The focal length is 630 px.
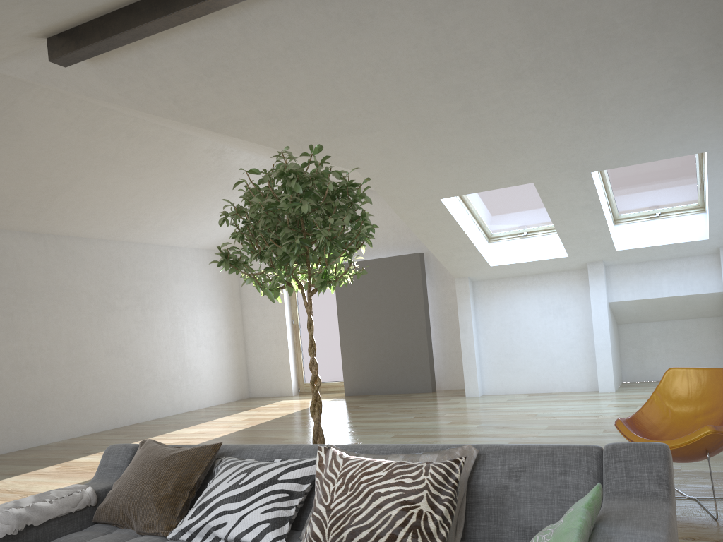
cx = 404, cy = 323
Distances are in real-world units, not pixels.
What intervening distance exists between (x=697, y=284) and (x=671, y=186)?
4.74 feet

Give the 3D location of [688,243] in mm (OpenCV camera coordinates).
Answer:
(3420, -962, 7550)

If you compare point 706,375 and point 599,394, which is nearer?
point 706,375

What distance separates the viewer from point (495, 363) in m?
8.98

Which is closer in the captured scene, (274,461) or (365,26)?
(274,461)

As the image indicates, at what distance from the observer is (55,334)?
27.5ft

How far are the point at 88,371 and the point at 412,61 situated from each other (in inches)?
256

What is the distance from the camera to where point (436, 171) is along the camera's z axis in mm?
6478

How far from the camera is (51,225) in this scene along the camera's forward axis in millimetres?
8250

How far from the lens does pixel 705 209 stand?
7.38 m

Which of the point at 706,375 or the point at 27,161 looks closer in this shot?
the point at 706,375

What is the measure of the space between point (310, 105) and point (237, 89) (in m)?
0.64

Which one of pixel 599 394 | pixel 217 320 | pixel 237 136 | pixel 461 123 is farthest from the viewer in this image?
pixel 217 320

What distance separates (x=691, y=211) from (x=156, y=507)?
275 inches

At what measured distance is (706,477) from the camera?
3965 mm

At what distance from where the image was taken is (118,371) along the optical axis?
9.25m

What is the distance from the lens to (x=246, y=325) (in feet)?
38.9

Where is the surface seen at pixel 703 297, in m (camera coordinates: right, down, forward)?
(3.79, -0.32, 7.94)

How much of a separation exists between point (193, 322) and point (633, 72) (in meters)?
8.14

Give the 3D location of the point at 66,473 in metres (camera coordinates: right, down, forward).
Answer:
(-3.27, 1.45, 6.04)

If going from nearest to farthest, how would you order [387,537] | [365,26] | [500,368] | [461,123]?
[387,537] → [365,26] → [461,123] → [500,368]

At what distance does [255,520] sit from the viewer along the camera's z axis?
2.21m

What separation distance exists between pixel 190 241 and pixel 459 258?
4889 millimetres
